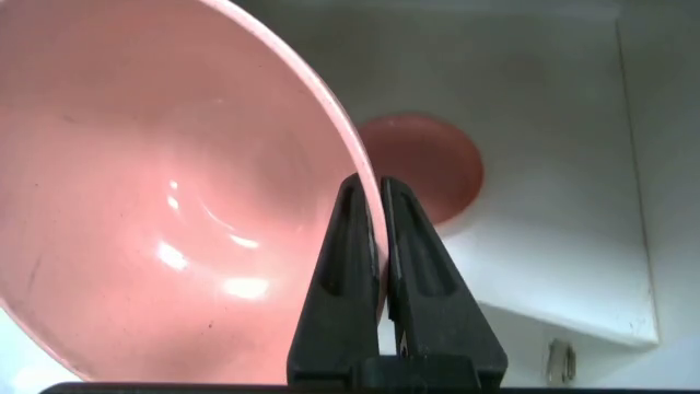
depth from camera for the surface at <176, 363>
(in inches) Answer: Around 5.6 inches.
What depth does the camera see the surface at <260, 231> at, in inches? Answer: Around 6.1 inches.
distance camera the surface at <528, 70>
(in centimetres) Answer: Around 51.1 centimetres.
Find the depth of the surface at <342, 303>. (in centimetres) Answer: Around 7.6 centimetres.
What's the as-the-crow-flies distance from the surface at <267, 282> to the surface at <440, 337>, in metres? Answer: Around 0.098 metres.
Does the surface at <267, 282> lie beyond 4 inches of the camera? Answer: Yes.
